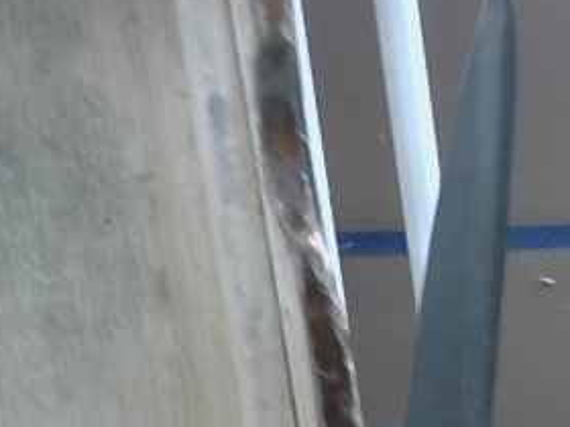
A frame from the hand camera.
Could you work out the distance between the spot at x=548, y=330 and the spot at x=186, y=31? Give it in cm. 22.8 centimeters
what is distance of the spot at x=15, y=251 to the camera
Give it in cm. 25.4 centimeters
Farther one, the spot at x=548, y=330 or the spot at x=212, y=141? The spot at x=548, y=330
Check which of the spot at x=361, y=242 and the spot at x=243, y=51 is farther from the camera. The spot at x=361, y=242
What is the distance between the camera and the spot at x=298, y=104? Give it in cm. 21.6 centimeters
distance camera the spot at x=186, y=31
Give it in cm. 23.5 centimeters
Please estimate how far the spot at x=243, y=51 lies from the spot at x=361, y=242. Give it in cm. 17.7 centimeters
